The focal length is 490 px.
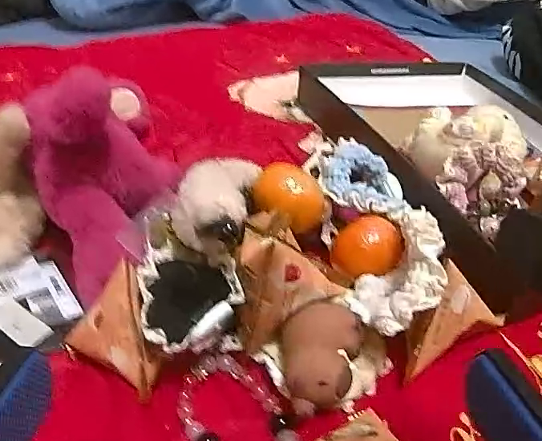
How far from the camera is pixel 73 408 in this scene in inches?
7.28

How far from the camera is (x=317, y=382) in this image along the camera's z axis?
0.184 metres

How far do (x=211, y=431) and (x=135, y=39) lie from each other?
0.574 m

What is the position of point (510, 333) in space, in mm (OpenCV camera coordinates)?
(127, 61, 234)

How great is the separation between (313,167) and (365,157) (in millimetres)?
32

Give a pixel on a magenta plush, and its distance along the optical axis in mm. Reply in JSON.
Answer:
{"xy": [89, 169], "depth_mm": 237}

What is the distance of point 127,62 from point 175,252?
1.372 feet

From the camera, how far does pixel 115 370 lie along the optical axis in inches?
7.73

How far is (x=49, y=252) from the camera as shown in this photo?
0.855 feet

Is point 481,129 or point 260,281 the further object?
point 481,129

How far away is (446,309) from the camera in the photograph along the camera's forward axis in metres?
0.210

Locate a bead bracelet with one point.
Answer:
(225, 426)

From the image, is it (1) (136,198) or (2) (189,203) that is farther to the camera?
(1) (136,198)

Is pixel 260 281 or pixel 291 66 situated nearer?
pixel 260 281

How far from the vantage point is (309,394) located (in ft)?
0.606

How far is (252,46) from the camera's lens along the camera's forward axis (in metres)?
0.619

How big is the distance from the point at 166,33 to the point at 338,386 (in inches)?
23.27

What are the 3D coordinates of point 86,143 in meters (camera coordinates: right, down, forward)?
(-0.094, -0.039, 0.236)

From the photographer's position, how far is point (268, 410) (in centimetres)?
19.8
